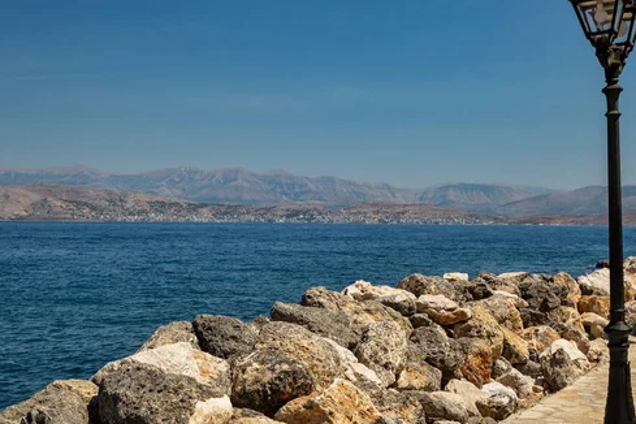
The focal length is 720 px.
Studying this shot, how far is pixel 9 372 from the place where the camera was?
19.5 meters

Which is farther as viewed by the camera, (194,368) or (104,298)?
(104,298)

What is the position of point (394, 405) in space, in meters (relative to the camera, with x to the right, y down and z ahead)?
(0.98, 2.47, 9.16)

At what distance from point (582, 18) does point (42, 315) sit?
29.8m

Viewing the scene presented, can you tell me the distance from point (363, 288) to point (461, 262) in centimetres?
5039

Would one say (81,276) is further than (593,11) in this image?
Yes

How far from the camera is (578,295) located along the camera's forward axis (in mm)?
19840

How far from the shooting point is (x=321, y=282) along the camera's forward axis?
4535 centimetres

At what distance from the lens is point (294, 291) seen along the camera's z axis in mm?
40023

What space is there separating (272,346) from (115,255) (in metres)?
69.2

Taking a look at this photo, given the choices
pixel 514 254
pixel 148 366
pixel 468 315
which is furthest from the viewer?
pixel 514 254

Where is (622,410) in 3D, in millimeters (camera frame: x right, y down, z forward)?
(2753, 1795, 6449)

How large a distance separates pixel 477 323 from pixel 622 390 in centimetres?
686

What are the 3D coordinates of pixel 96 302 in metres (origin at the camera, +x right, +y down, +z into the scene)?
(-11.11, 4.55, 36.28)

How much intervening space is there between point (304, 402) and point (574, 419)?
3486mm

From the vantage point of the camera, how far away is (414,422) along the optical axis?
909cm

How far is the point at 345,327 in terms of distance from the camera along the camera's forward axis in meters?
11.6

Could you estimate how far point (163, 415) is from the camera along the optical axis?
7.34 meters

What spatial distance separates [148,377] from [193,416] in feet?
3.15

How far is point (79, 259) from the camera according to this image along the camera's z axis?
226ft

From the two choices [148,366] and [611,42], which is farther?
[148,366]

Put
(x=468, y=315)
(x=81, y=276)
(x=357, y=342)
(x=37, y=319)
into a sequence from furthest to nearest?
(x=81, y=276) > (x=37, y=319) > (x=468, y=315) > (x=357, y=342)

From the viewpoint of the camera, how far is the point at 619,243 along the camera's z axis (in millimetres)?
6479
